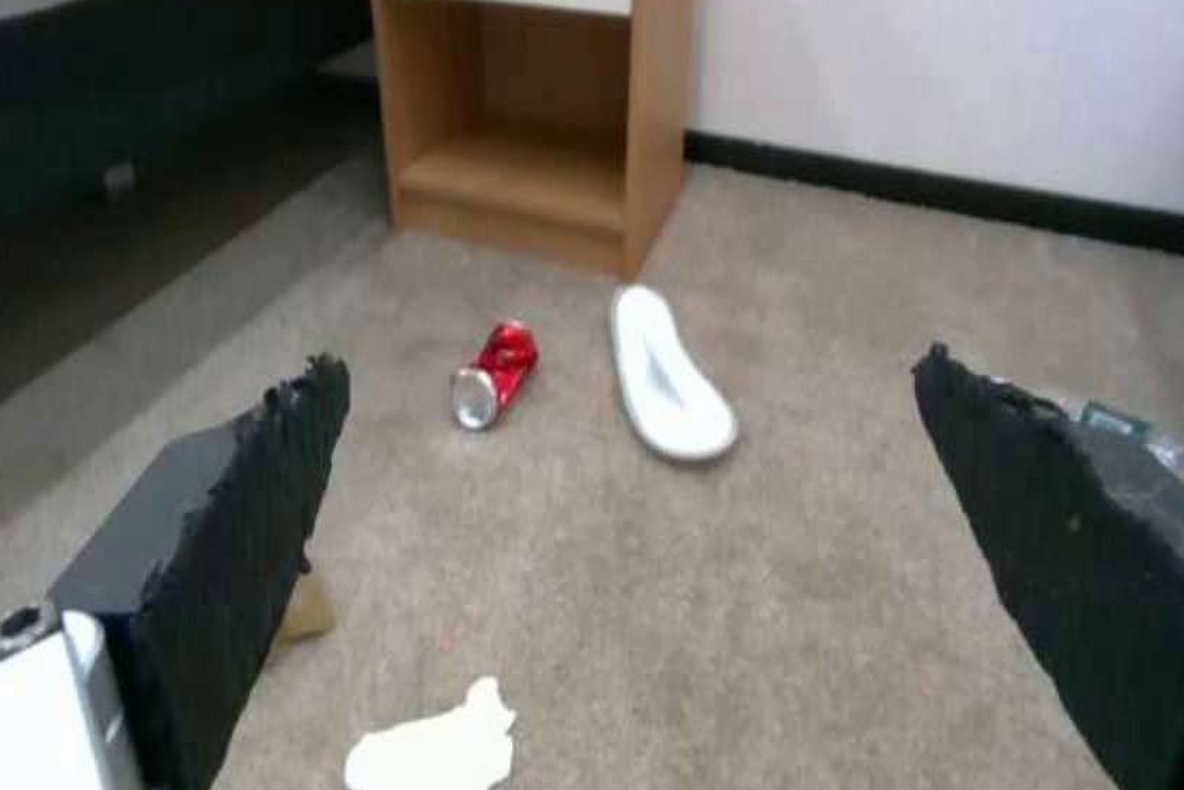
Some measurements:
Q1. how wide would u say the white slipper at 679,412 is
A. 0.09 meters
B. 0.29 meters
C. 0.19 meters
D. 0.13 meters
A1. A

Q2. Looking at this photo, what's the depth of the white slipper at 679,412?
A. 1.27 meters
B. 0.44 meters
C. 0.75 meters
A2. C

